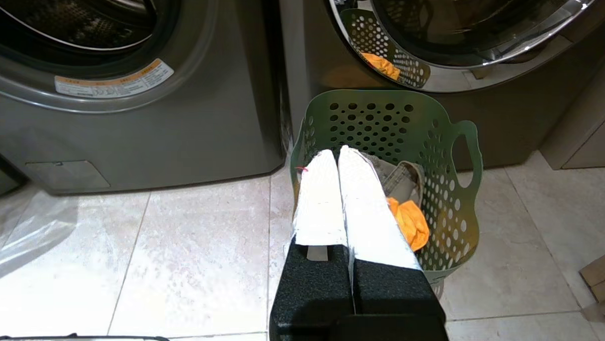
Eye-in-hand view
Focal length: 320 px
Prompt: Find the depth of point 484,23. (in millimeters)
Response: 636 millimeters

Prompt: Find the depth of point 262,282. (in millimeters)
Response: 725 millimeters

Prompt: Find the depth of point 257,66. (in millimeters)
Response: 657 millimeters

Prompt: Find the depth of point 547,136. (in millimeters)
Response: 874 millimeters

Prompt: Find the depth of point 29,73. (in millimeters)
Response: 637 millimeters

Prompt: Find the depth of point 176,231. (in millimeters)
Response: 817 millimeters

